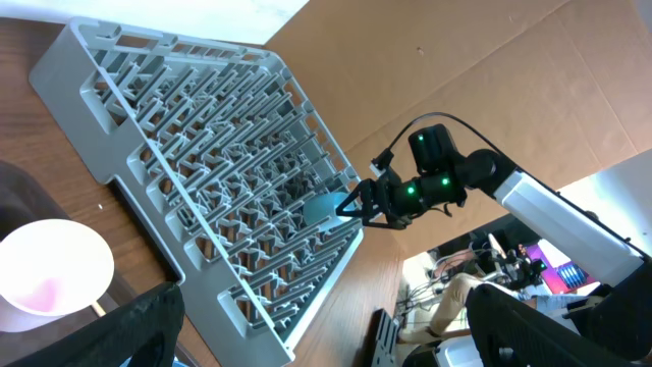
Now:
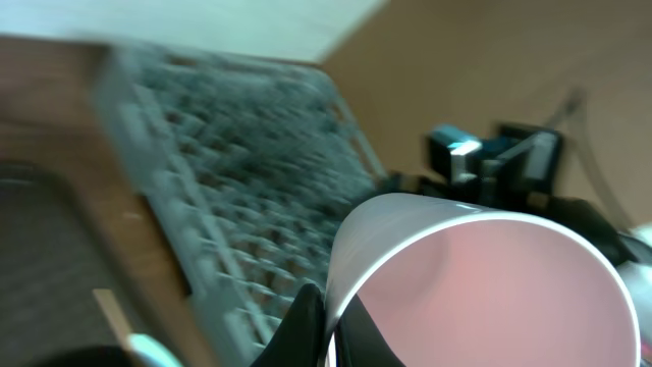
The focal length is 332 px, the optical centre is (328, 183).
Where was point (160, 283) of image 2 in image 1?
[142, 272]
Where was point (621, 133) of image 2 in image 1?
[547, 102]
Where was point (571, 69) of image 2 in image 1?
[504, 47]
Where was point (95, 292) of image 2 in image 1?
hidden
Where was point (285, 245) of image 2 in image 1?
[260, 225]
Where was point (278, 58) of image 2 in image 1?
[229, 40]
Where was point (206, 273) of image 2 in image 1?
[193, 257]
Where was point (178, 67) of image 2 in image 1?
[134, 47]
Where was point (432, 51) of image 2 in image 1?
[381, 31]
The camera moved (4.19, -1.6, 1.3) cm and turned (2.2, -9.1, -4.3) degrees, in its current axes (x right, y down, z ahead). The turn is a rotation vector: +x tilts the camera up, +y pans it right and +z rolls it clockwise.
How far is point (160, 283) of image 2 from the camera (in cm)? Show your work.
In image 1: (142, 272)
Lens distortion: small
Without the rotation = (142, 272) rotated by (-2.2, 9.1, 4.3) degrees = (199, 267)
Shift in x = 199 - 160 = 39 px
Pixels from centre = 199 - 328 = -129 px
Depth = (focal length × move right - pixels from centre × move ahead) / shift = (332 × 4.19 - (-129) × 1.3) / 39 = (1391.08 - (-167.7)) / 39 = 1558.78 / 39 = 40.0 cm
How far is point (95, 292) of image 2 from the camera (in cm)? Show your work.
In image 1: hidden, so can't triangulate
Depth ≈ 34.4 cm
